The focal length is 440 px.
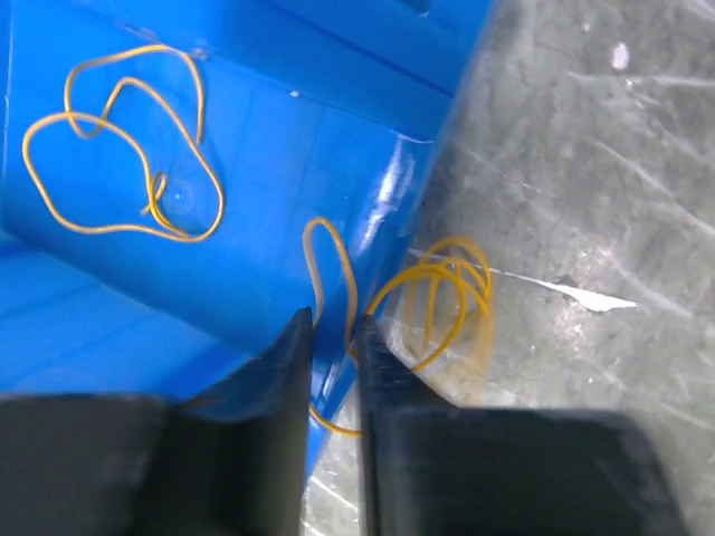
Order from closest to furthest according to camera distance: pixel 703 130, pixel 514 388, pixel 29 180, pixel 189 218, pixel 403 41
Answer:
pixel 403 41
pixel 703 130
pixel 514 388
pixel 189 218
pixel 29 180

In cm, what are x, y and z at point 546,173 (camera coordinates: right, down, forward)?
(7.3, -3.7, 16.5)

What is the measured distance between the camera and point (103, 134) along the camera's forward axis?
214 mm

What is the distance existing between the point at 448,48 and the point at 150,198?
16.1 cm

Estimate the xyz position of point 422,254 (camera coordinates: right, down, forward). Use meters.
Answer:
(0.028, -0.007, 0.187)

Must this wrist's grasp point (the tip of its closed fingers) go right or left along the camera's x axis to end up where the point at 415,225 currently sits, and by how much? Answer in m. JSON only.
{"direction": "right", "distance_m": 0.031}

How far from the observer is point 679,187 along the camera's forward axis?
15.4 cm

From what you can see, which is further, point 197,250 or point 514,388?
point 197,250

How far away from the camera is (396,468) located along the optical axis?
34mm

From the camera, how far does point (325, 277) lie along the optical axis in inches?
7.85

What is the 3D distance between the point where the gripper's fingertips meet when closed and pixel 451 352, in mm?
68

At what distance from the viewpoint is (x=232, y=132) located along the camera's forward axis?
194mm

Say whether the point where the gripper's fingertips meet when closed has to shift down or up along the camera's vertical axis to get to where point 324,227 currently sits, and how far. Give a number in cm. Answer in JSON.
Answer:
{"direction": "up", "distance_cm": 3.7}

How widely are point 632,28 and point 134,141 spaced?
21.2cm

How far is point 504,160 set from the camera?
16.9cm

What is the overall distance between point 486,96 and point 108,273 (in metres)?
0.206

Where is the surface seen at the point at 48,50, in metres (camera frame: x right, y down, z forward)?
(-0.151, -0.108, 0.212)

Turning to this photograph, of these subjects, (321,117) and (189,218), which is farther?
(189,218)

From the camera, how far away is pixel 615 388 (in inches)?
6.97

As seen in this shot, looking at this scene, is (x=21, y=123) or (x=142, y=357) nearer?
(x=142, y=357)

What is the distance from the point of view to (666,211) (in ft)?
0.515

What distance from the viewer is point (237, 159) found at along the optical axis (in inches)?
7.76

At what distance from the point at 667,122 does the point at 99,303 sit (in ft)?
0.840

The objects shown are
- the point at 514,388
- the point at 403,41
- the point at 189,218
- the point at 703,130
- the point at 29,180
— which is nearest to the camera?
the point at 403,41

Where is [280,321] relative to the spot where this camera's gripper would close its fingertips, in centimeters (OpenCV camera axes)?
(-3.0, 0.7, 6.2)

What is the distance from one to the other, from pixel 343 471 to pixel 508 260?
0.449 ft
